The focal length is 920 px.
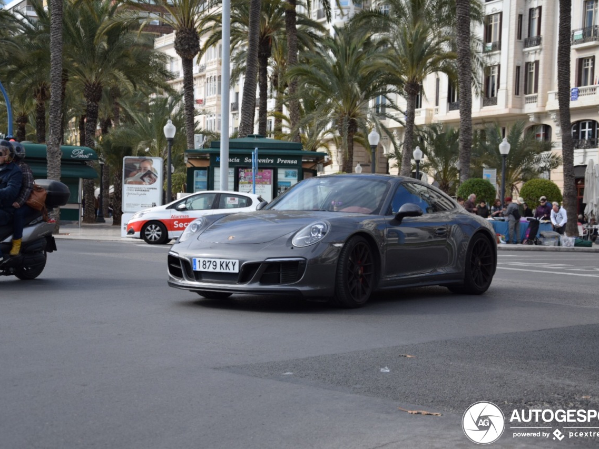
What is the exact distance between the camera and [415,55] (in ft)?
131

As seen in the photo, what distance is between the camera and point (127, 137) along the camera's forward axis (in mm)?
48837

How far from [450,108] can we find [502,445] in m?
56.6

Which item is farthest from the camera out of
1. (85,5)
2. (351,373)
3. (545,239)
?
(85,5)

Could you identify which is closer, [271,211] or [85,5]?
[271,211]

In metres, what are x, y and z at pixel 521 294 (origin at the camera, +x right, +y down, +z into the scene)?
(2.67, 0.84, 11.03)

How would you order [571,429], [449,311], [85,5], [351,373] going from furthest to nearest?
[85,5], [449,311], [351,373], [571,429]

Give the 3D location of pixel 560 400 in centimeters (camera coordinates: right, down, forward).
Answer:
(139, 94, 490)

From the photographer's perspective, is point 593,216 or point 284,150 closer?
point 284,150

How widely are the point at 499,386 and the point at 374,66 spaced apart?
36.4 m

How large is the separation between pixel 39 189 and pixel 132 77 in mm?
32008

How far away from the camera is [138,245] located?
23907mm

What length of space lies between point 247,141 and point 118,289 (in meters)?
21.8

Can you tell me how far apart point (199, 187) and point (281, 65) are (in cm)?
2083

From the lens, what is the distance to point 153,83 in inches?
1708

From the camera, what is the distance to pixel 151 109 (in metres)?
55.2

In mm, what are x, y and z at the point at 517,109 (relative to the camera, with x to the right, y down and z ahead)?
(12950, -6852, 54555)

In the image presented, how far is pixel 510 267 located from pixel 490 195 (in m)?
16.0

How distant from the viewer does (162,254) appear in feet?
60.6

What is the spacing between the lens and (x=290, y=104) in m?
44.1

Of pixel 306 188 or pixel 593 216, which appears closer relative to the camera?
pixel 306 188

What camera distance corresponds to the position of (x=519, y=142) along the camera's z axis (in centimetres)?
4932

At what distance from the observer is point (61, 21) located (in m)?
32.1
